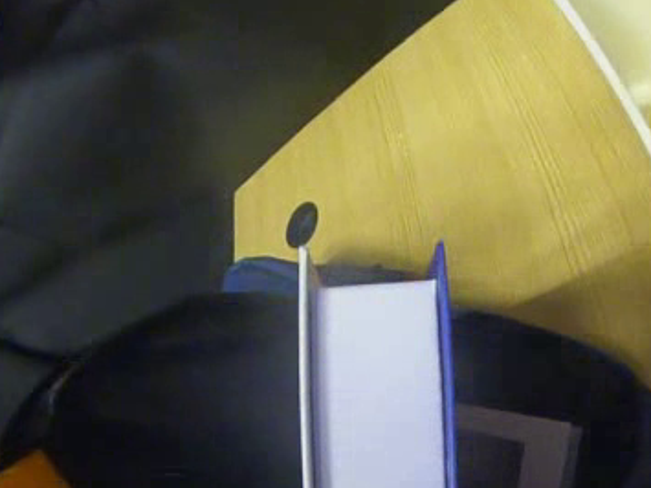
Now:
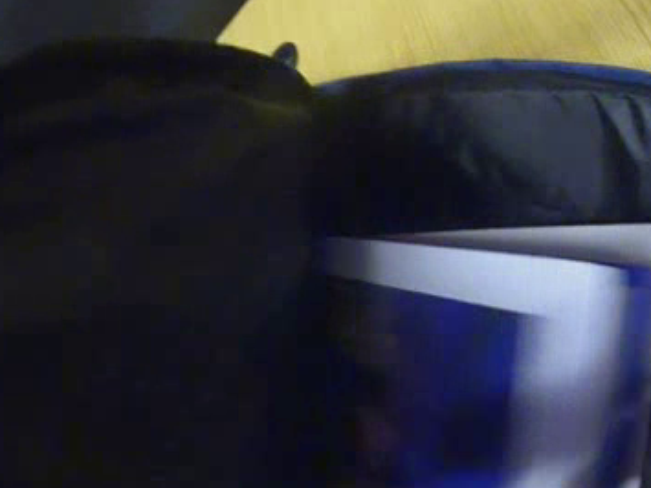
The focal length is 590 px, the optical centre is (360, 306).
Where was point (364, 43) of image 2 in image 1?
[370, 212]
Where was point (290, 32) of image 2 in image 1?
[312, 189]
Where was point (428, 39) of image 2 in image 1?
[416, 222]
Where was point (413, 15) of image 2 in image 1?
[408, 199]
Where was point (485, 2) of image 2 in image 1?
[461, 201]
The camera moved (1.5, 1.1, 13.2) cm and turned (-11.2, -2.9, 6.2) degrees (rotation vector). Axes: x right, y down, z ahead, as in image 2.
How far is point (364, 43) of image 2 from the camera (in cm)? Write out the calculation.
Match in image 1: (370, 212)
Lens distortion: too large to triangulate
Depth ≈ 40.0 cm
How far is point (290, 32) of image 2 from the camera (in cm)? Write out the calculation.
Match in image 1: (312, 189)
Lens distortion: too large to triangulate
Depth ≈ 47.8 cm
